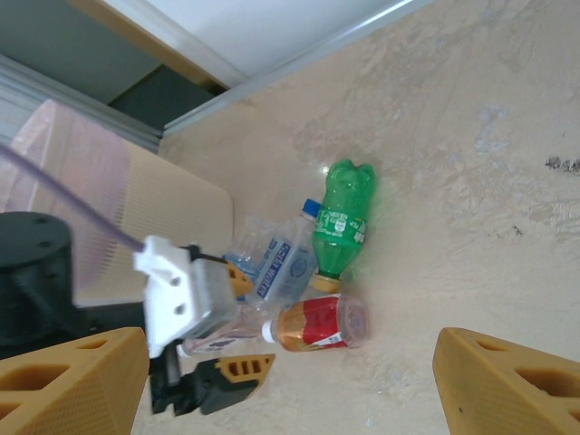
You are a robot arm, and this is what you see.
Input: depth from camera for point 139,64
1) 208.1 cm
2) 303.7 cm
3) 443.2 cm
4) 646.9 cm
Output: 2) 303.7 cm
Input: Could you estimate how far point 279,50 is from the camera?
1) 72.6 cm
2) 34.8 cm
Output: 1) 72.6 cm
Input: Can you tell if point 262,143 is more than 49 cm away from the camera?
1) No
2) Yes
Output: 2) Yes
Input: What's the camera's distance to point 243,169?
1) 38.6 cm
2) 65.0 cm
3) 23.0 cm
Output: 2) 65.0 cm
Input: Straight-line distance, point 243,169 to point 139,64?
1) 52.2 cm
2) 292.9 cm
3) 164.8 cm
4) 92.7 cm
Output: 2) 292.9 cm
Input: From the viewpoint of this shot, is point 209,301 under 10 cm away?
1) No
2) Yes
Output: 1) No
